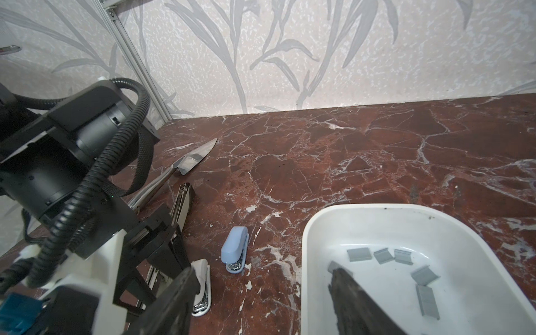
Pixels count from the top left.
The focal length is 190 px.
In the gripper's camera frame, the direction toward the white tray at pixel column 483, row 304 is down.
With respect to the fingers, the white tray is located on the right.
